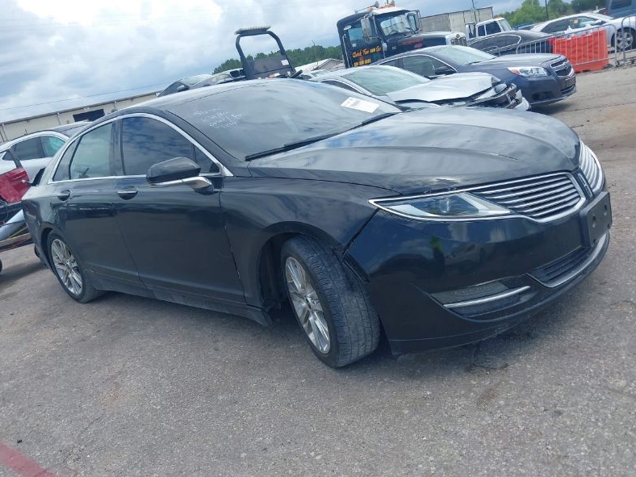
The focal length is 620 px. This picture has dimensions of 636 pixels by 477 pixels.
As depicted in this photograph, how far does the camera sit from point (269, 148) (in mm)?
3918

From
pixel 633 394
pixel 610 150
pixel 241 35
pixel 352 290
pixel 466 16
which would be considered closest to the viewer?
pixel 633 394

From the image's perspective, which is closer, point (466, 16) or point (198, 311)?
point (198, 311)

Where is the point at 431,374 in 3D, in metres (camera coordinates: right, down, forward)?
(0.60, 0.71, 3.27)

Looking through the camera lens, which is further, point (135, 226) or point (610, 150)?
point (610, 150)

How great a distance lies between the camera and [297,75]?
949 centimetres

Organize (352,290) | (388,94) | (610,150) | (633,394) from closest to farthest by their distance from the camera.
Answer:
1. (633,394)
2. (352,290)
3. (610,150)
4. (388,94)

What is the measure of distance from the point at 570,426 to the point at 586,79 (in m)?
14.6

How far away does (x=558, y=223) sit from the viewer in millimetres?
3047

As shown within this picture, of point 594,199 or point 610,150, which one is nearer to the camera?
point 594,199

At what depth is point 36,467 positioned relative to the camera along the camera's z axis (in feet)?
10.8

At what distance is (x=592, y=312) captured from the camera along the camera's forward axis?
3438 mm

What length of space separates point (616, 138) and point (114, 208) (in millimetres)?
6220

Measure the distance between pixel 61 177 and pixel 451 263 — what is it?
13.5 ft

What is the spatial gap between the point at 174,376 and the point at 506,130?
256 cm

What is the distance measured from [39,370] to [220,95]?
8.03 ft

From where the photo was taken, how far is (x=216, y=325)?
4708mm

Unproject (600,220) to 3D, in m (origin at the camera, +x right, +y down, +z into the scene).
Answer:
(1.51, -0.10, 3.32)

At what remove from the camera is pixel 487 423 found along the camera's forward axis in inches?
108

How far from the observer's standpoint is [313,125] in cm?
424

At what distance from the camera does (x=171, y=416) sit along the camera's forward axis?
3.51m

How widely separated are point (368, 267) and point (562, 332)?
1162 mm

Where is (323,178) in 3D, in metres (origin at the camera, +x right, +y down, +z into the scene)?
(0.03, -0.32, 3.29)
